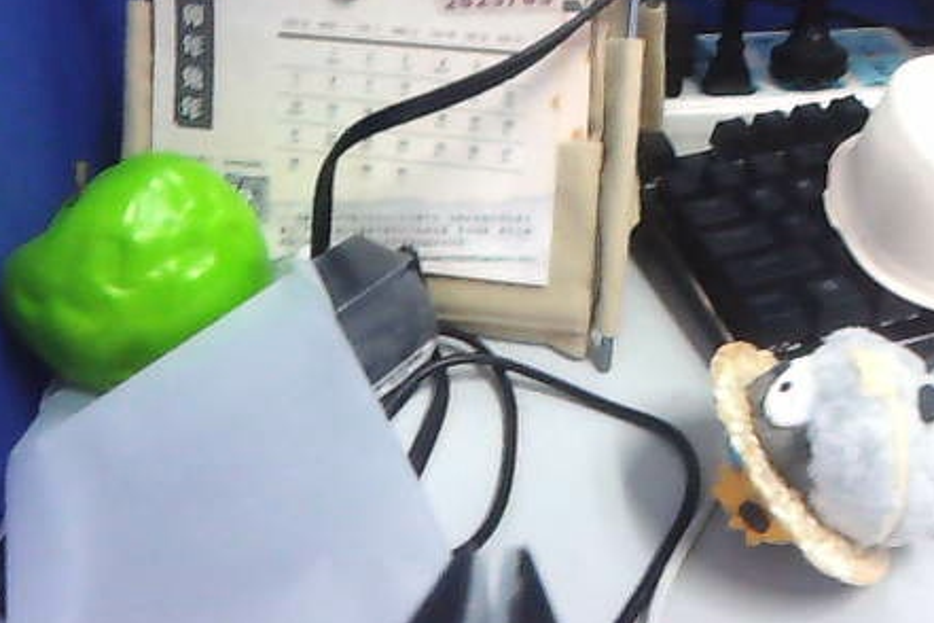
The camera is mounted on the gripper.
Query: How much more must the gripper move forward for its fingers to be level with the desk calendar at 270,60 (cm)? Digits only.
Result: 27.1
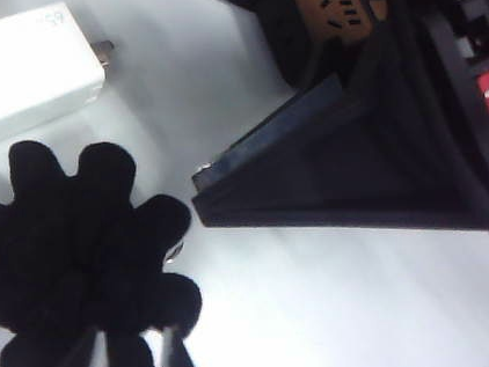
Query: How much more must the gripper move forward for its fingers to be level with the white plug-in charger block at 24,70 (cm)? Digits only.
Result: 13.8
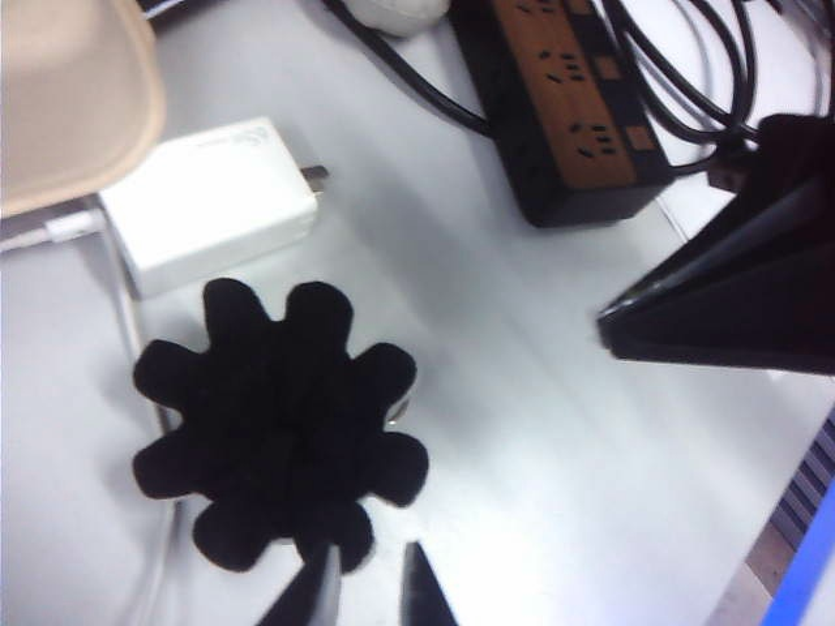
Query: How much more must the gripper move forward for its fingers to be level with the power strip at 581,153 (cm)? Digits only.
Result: 20.9
